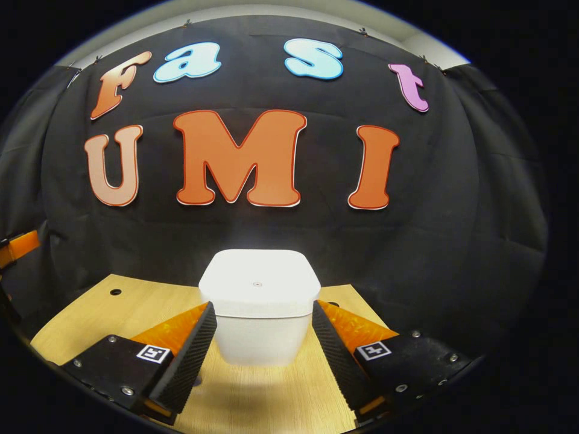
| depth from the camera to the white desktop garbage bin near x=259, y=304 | 23.0 cm |
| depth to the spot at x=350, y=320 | 10.8 cm |
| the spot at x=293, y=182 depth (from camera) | 50.3 cm |
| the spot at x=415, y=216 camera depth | 60.9 cm |
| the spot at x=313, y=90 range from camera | 42.4 cm |
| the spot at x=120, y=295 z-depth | 44.0 cm |
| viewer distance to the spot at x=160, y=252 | 53.4 cm |
